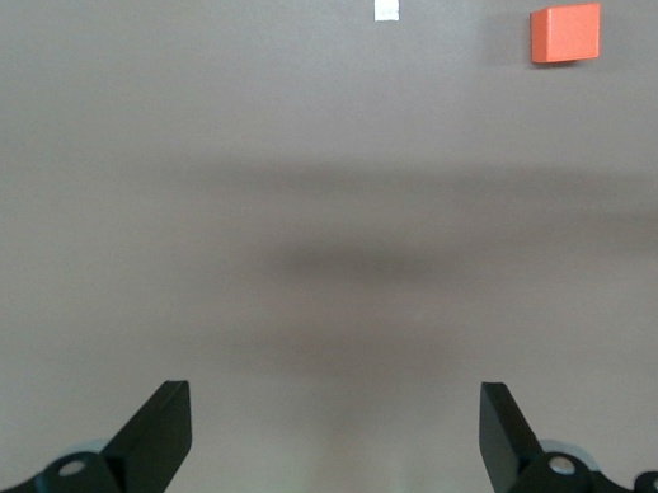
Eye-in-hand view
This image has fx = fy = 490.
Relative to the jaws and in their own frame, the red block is 194 millimetres to the right, 201 millimetres up and 312 millimetres forward.
